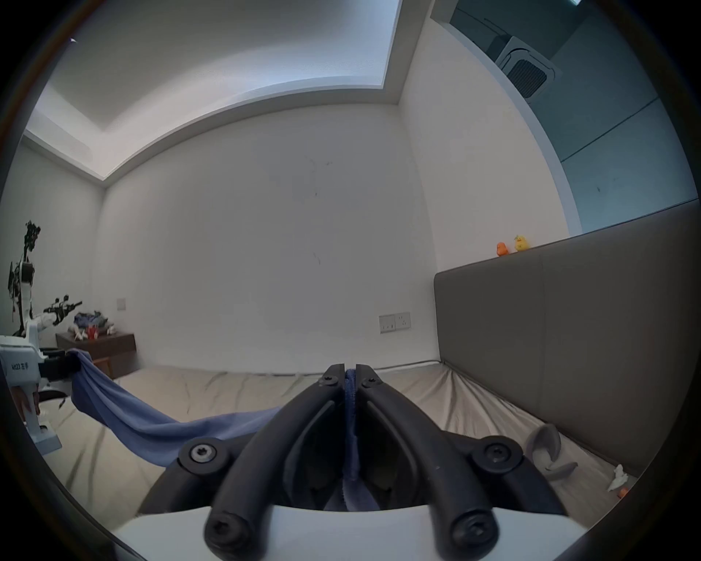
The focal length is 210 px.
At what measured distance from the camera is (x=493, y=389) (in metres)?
0.564

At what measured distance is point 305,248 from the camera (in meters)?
1.118

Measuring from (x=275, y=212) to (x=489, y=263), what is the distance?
3.634 feet

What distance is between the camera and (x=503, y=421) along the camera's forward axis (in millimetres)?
408

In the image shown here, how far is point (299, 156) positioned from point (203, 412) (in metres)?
1.472

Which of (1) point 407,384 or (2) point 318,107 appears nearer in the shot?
(1) point 407,384

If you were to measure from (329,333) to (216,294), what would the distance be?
72.0 centimetres

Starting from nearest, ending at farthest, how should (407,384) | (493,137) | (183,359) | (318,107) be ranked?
(493,137) < (407,384) < (183,359) < (318,107)

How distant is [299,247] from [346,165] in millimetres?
587

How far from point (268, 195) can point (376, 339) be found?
105.7cm

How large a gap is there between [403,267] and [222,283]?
1068mm

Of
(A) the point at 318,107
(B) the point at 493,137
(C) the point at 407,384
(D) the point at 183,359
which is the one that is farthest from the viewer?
(A) the point at 318,107

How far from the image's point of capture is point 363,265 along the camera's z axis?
1.120 m

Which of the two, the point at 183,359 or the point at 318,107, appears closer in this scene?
the point at 183,359

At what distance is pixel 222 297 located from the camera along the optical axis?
1.083 metres

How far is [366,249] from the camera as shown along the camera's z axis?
1.126 m

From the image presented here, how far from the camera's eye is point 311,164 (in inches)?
45.43

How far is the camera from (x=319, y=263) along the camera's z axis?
1.114 meters

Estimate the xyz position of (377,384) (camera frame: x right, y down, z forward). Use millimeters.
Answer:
(12, 47, 86)

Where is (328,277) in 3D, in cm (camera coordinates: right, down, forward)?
(-11.7, -2.1, 111.1)

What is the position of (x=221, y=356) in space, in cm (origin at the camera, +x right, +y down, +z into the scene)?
(-78.9, 46.3, 105.7)

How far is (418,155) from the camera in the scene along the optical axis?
1132mm

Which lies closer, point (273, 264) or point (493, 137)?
point (493, 137)
